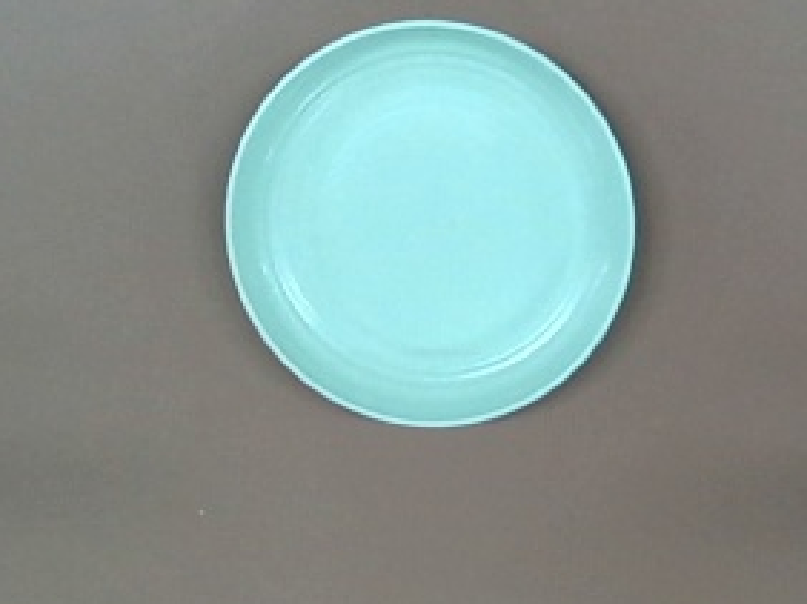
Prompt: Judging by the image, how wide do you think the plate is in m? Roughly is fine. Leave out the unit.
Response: 0.20

